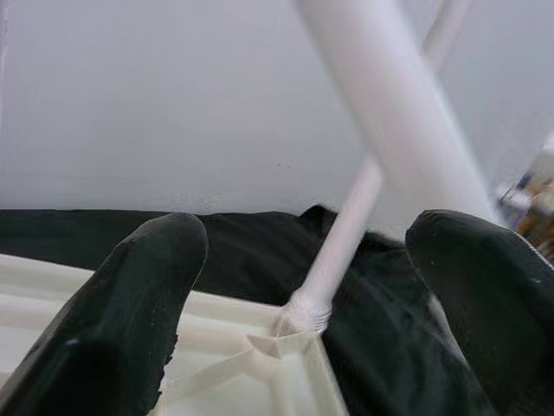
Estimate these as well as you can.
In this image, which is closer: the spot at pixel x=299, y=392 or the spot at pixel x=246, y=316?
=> The spot at pixel x=299, y=392
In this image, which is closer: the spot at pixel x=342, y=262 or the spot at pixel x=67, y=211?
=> The spot at pixel x=342, y=262
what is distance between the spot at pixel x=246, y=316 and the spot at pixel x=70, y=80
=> 35.2 cm
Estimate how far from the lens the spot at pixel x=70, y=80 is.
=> 42.4 cm
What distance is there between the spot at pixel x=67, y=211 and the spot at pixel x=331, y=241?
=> 36.7 cm
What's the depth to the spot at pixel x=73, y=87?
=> 42.9 cm
